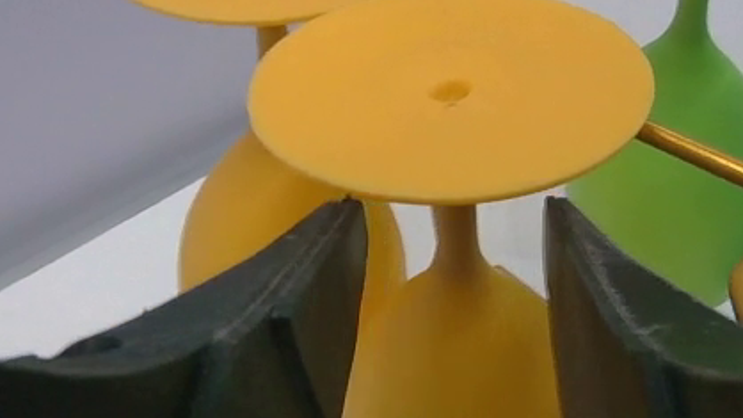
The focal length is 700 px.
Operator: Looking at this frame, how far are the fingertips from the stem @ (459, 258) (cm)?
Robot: 1.6
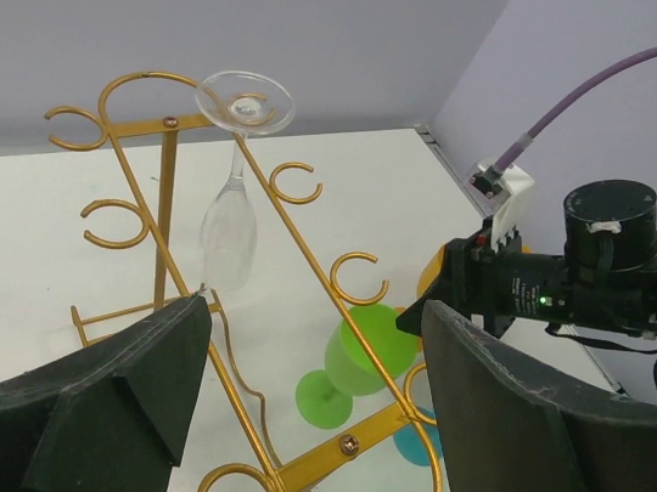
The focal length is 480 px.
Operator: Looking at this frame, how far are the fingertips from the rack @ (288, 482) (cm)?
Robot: 10.8
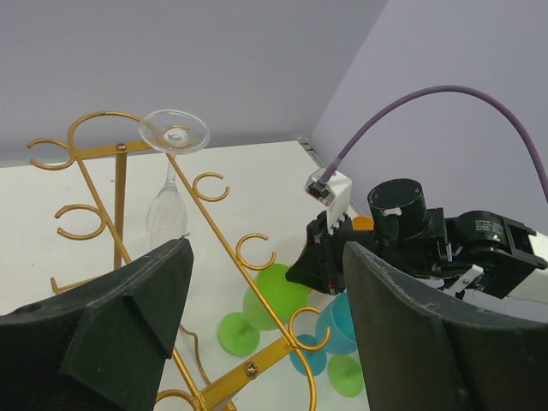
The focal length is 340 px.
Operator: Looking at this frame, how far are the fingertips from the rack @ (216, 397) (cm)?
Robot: 12.9
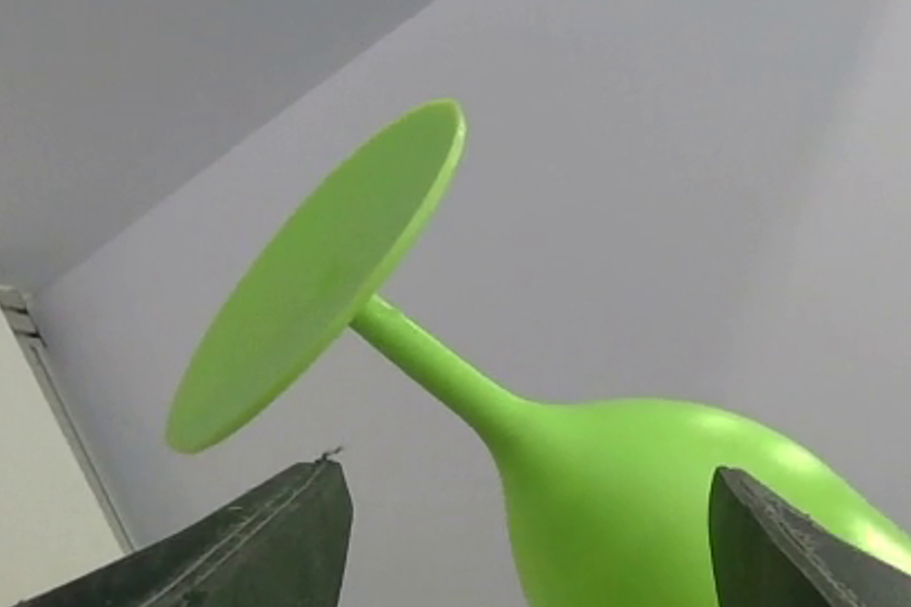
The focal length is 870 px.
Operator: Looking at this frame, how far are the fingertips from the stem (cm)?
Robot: 3.0
